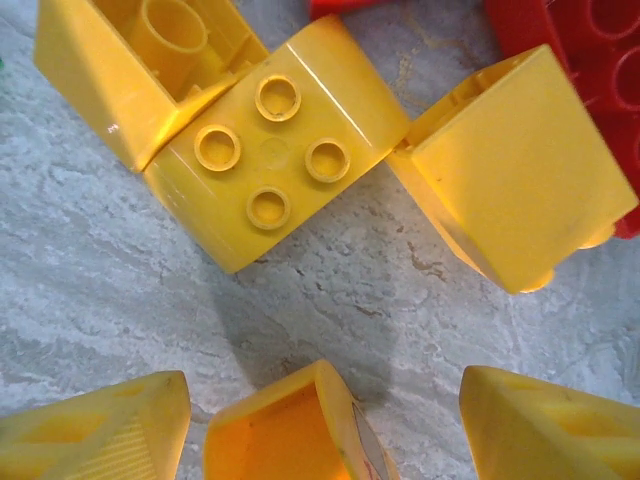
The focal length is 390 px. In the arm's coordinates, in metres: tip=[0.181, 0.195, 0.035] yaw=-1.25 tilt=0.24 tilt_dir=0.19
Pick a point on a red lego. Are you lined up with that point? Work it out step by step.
Red lego: at (592, 35)
Going straight down, the gripper lands at: (322, 343)
Error right in the image ≈ 0.057 m
Error up in the image ≈ 0.077 m
Image right, in the arm's axes = (cos(yaw), sin(yaw)) = (cos(-1.25), sin(-1.25)) = (0.315, -0.949)
Image up, in the arm's axes = (-sin(yaw), cos(yaw)) = (0.949, 0.315)
Move = error right · image right + error up · image up = 0.057 · (0.315, -0.949) + 0.077 · (0.949, 0.315) = (0.091, -0.030) m
Target = tip + move = (0.181, 0.195) + (0.091, -0.030) = (0.272, 0.165) m
Distance to move = √(0.091² + (-0.030)²) = 0.096 m
Lined up (within 0.02 m)? 0.096 ≥ 0.02, so no
